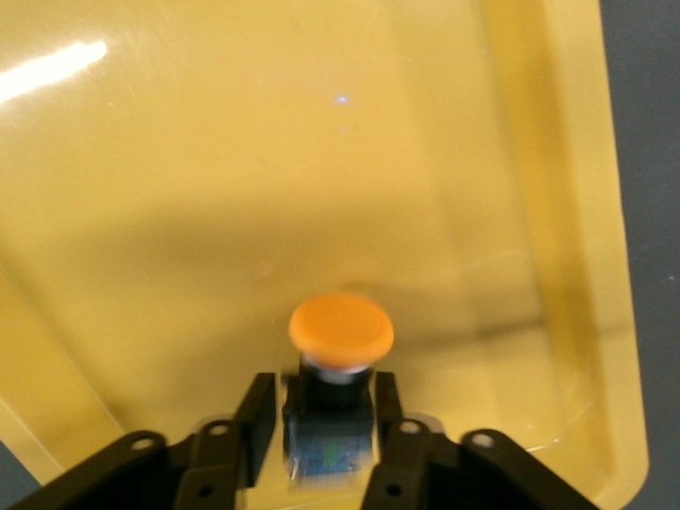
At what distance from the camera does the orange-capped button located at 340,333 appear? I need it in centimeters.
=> 14.5 centimeters
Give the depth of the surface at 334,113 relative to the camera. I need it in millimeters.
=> 152 millimeters
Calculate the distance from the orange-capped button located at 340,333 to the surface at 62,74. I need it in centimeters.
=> 13.7 centimeters
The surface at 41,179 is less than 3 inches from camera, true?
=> nope
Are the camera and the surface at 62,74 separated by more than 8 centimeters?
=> yep
